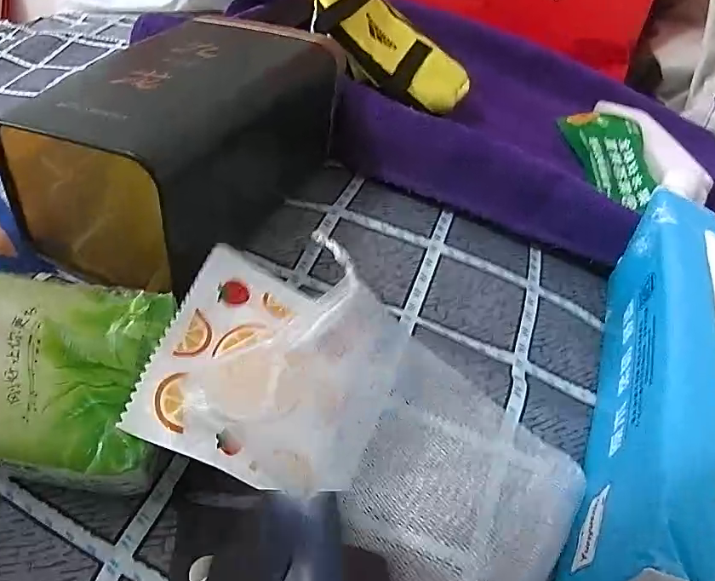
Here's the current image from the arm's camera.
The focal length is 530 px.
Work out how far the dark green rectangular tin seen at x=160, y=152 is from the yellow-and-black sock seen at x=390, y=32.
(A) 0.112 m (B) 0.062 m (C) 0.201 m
(C)
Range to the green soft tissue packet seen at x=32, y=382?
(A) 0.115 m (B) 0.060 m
(A)
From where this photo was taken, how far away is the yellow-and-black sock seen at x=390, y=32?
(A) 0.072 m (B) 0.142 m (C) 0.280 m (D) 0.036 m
(C)
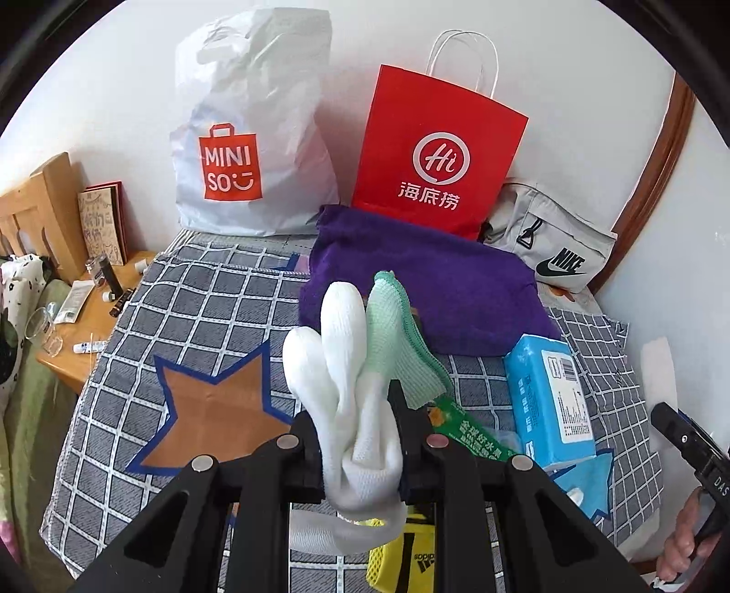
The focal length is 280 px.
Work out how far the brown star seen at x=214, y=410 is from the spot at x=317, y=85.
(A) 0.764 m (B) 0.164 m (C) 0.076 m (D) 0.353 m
(D)
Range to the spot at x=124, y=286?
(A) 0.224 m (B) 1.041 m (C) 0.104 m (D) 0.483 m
(D)
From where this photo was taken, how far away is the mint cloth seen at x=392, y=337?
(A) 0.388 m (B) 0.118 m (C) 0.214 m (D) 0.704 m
(B)
